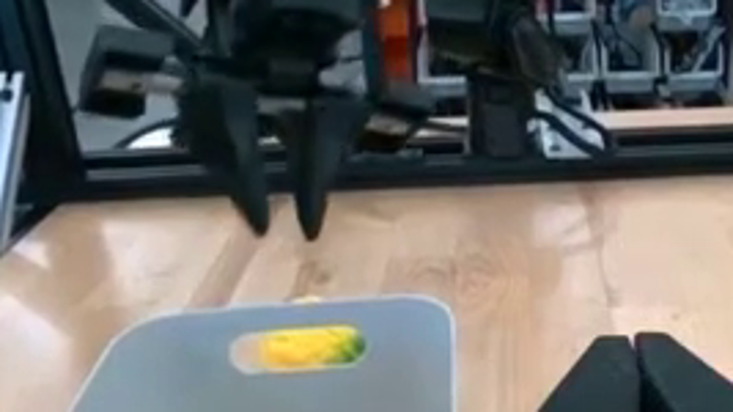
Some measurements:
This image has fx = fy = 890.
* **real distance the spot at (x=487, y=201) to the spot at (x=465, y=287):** 13 centimetres
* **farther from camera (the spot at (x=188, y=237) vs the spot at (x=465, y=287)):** The spot at (x=188, y=237)
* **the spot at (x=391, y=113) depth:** 54 centimetres
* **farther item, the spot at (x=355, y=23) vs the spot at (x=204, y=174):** The spot at (x=204, y=174)
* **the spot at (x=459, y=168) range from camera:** 70 centimetres
